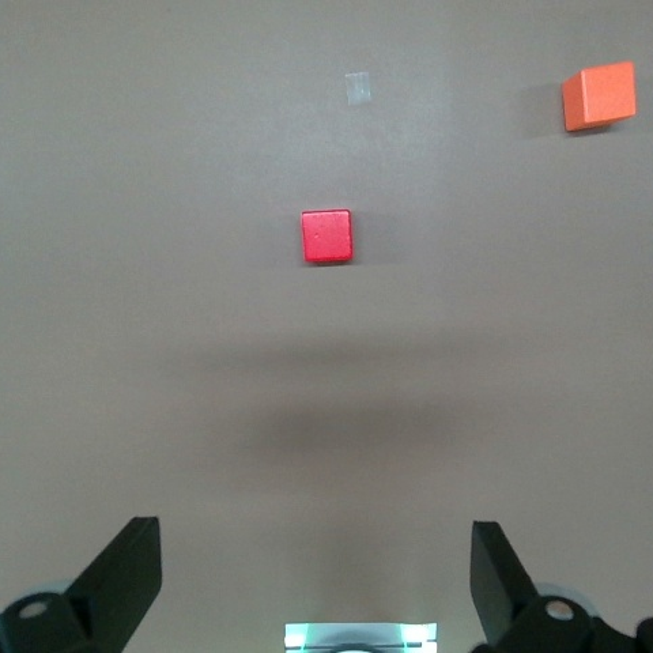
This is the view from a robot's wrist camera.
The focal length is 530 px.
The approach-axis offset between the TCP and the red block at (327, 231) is 37 cm.
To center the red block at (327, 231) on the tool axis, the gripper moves 1 cm left and 13 cm up.
